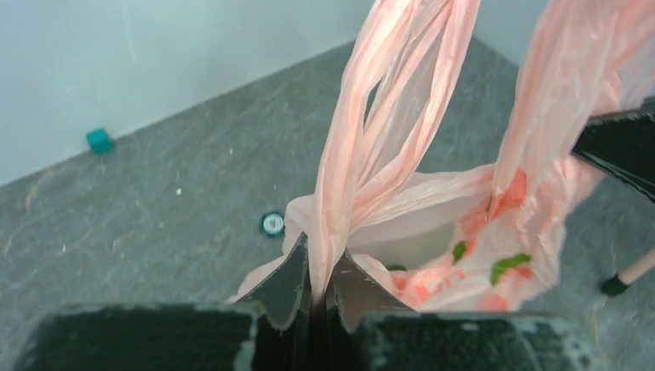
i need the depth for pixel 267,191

Approx. 528 millimetres

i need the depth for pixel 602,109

Approx. 162 millimetres

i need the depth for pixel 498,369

Approx. 30 millimetres

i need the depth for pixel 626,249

Approx. 487 millimetres

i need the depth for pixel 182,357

Approx. 30 millimetres

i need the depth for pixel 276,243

Approx. 483 millimetres

